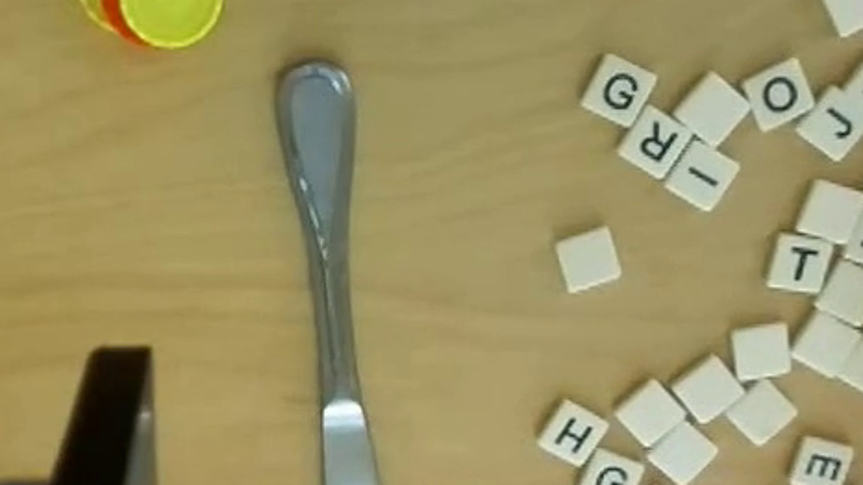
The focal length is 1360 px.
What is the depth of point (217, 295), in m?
0.46
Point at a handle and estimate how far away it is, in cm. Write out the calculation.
Location: (315, 89)
Edge pixels: (315, 61), (321, 391)
Span in pixels = sqrt((321 - 315)^2 + (391 - 61)^2) = 330 px
Real span: about 11.5 cm
Depth = focal length * real span / span in pixels = 1360 * 11.5 / 330 = 47.4 cm
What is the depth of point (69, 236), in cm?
45.5
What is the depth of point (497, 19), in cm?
43.8
